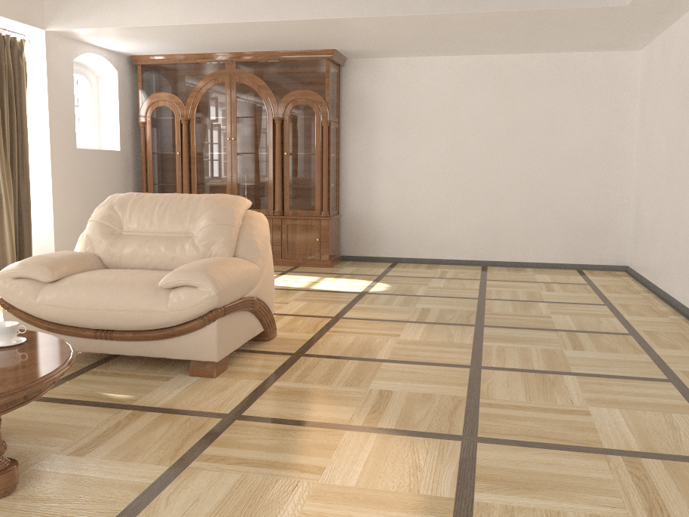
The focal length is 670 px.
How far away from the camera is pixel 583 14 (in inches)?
210

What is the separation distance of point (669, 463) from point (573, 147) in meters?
5.22

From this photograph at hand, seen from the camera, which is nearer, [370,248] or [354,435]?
[354,435]

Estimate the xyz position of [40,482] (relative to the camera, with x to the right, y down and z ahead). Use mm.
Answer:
(-1023, 753, 2253)

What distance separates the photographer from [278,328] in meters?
4.46

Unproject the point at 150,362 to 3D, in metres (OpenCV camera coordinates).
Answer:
(-1.06, 0.57, 3.65)

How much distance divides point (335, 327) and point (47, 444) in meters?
2.24

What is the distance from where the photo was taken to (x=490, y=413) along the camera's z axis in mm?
2926

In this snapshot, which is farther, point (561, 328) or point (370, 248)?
point (370, 248)

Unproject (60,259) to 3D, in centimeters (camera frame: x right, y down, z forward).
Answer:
(-158, 0, 371)

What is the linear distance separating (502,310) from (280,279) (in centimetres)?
227

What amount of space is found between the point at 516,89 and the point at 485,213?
4.51ft

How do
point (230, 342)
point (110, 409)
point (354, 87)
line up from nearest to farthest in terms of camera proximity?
point (110, 409)
point (230, 342)
point (354, 87)

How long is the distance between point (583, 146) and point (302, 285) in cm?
341

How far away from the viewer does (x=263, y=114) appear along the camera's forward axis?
7246 mm

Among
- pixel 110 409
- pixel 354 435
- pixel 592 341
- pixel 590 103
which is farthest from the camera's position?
pixel 590 103

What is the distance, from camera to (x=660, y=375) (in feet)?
11.5

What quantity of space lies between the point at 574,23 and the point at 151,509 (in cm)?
518

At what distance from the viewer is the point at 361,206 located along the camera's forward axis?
304 inches

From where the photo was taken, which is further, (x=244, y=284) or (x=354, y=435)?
(x=244, y=284)

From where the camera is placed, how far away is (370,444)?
2.59 m

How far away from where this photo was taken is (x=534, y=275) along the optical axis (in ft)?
22.4

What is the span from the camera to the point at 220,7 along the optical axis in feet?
18.8
